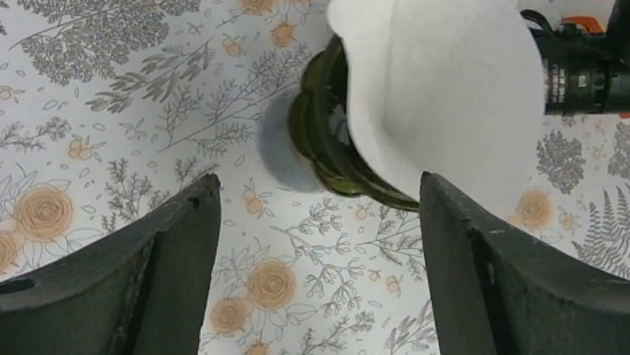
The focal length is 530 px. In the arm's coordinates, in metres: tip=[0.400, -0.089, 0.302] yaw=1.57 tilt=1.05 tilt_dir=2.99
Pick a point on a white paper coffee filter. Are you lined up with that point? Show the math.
White paper coffee filter: pixel (443, 56)
Going straight down, the gripper lands at: (230, 202)
Gap right in the picture ~ 0.071 m
Gap up in the picture ~ 0.060 m
Picture right, in the arm's axes = (cos(yaw), sin(yaw)) = (cos(1.57), sin(1.57)) = (0.001, 1.000)
Picture up, in the arm's axes = (-sin(yaw), cos(yaw)) = (-1.000, 0.001)
Move = gap right * picture right + gap up * picture up = 0.071 * (0.001, 1.000) + 0.060 * (-1.000, 0.001) = (-0.060, 0.071) m
Target = tip + move = (0.400, -0.089) + (-0.060, 0.071) = (0.340, -0.018) m
Length of the move = sqrt((-0.060)**2 + 0.071**2) = 0.093 m
Lined up (within 0.02 m)? 0.093 >= 0.02, so no
